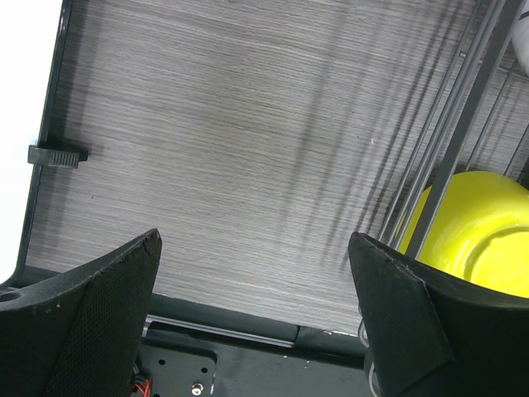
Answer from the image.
Forward gap along the approach axis between gripper tips and the yellow-green bowl at <488, 224>?
Answer: 32 mm
I need to line up with the yellow-green bowl at <488, 224>. How far sideways?
Answer: Right by 140 mm
